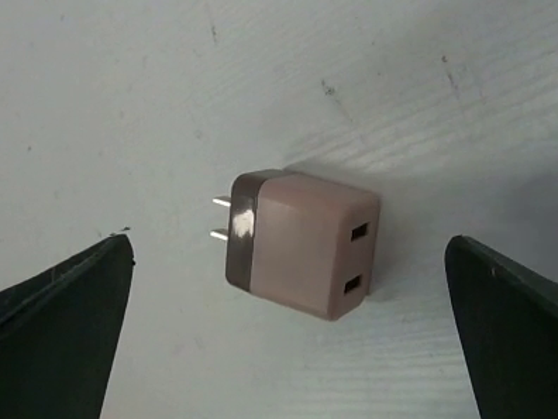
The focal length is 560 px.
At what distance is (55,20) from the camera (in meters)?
0.279

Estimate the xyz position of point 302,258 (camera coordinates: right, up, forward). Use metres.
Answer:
(0.007, -0.015, 0.176)

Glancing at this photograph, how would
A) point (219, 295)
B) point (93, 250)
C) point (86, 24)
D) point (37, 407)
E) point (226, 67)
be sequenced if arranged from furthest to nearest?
point (86, 24), point (219, 295), point (226, 67), point (93, 250), point (37, 407)

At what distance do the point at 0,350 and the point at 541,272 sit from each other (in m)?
0.137

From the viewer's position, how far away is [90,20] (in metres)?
0.261

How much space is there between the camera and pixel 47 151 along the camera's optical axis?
0.987 feet

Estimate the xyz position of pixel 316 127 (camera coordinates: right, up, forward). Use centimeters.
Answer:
(1.3, 2.9, 19.5)

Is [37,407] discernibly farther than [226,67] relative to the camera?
No

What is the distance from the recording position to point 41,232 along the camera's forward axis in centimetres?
31.7

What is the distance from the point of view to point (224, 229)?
229mm

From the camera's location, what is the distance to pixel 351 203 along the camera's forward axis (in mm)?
171

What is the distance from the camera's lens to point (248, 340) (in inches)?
9.10

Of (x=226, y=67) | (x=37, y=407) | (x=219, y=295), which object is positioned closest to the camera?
(x=37, y=407)

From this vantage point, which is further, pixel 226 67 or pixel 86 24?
pixel 86 24

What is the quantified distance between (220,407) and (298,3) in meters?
0.172

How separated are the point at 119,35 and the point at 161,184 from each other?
0.232 feet

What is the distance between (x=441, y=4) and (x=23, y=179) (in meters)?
0.257

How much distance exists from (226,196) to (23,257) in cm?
17.3

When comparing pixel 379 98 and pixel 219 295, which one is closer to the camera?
pixel 379 98

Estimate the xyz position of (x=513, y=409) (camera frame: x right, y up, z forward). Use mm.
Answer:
(44, -37, 104)

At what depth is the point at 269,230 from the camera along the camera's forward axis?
18.0 cm

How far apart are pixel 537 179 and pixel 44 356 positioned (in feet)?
0.428

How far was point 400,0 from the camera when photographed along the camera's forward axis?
168mm
